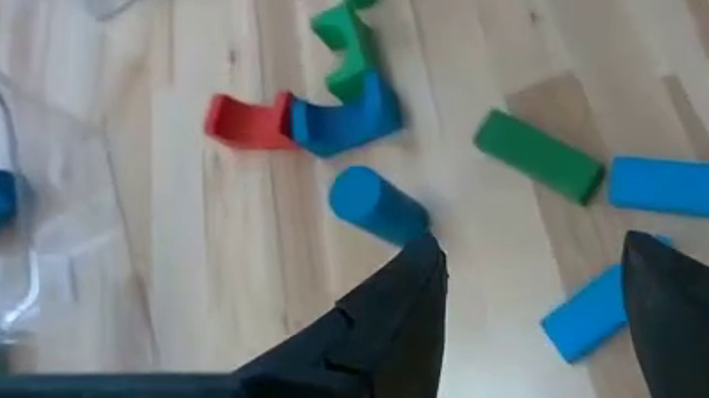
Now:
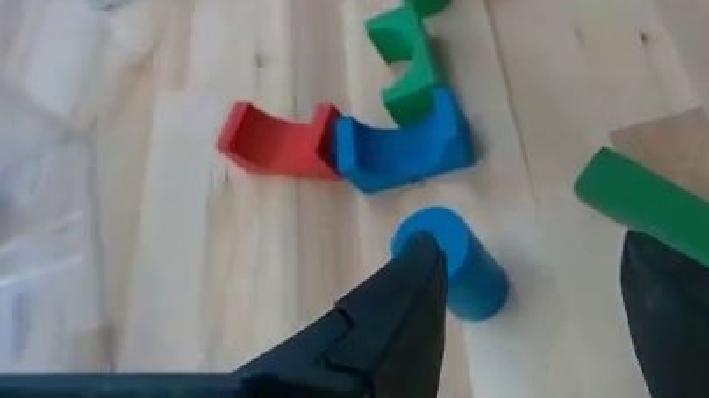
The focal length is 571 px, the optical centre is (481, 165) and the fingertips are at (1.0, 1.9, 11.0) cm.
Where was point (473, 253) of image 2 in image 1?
[392, 195]
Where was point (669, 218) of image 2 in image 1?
[542, 159]
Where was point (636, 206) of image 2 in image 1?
[519, 152]
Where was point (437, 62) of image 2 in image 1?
[370, 48]
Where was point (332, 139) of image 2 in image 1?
[290, 119]
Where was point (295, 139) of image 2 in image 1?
[264, 119]
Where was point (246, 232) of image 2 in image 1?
[234, 195]
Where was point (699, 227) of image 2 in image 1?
[561, 165]
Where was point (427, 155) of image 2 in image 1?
[363, 125]
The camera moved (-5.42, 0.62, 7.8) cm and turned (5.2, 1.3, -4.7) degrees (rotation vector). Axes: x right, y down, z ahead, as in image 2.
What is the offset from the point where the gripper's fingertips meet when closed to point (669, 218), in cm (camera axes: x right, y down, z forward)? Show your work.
In image 1: (542, 159)
Lens distortion: small
Corrected for the turn = (542, 159) rotated by (-5.2, -1.3, 4.7) degrees = (527, 215)
Shift in x = 527 - 669 = -142 px
Pixels from centre = 527 - 481 = 46 px
Depth = (focal length * move right - pixels from centre * move ahead) / shift = (571 * (-5.42) - 46 * 7.8) / (-142) = (-3094.82 - 358.8) / (-142) = -3453.62 / (-142) = 24.3 cm
Right of the camera = (x - centre x) * depth / focal length = (669 - 481) * 24.3 / 571 = 8.0 cm
Down from the camera = (y - centre y) * depth / focal length = (218 - 165) * 24.3 / 571 = 2.3 cm
Offset = (right, down, depth) - fingertips = (8.0, 2.3, 24.3) - (1.0, 1.9, 11.0) = (7.0, 0.4, 13.3) cm
If I closed now, would that point be between the fingertips? no
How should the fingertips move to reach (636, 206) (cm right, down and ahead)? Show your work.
In image 1: (519, 152)
Lens distortion: small
Corrected for the turn = (519, 152) rotated by (-5.2, -1.3, 4.7) degrees = (505, 206)
Shift in x = 505 - 636 = -131 px
Pixels from centre = 505 - 481 = 24 px
Depth = (focal length * move right - pixels from centre * move ahead) / shift = (571 * (-5.42) - 24 * 7.8) / (-131) = (-3094.82 - 187.2) / (-131) = -3282.02 / (-131) = 25.1 cm
Right of the camera = (x - centre x) * depth / focal length = (636 - 481) * 25.1 / 571 = 6.8 cm
Down from the camera = (y - centre y) * depth / focal length = (206 - 165) * 25.1 / 571 = 1.8 cm
Offset = (right, down, depth) - fingertips = (6.8, 1.8, 25.1) - (1.0, 1.9, 11.0) = (5.8, -0.1, 14.1) cm
If I closed now, would that point be between the fingertips? no
